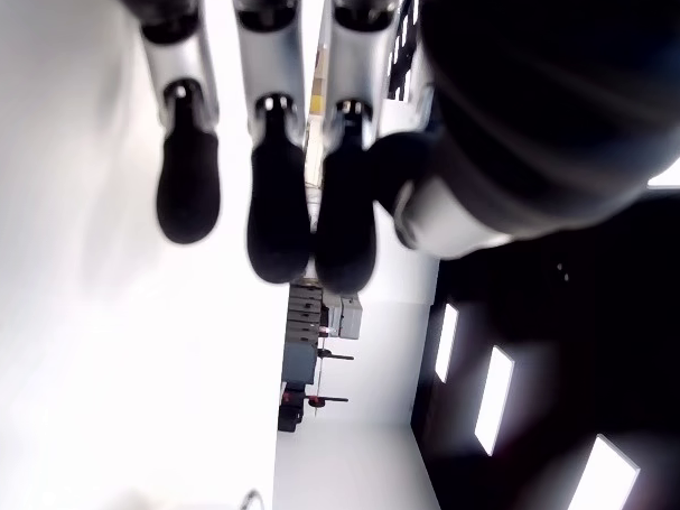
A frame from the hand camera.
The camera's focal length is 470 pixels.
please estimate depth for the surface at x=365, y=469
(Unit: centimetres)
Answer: 314.3 centimetres.
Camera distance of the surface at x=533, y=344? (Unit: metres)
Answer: 2.572 metres.
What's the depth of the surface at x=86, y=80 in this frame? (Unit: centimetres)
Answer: 6.3 centimetres.
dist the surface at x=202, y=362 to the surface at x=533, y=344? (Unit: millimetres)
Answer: 2726 millimetres.
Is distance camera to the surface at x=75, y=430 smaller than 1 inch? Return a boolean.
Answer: False
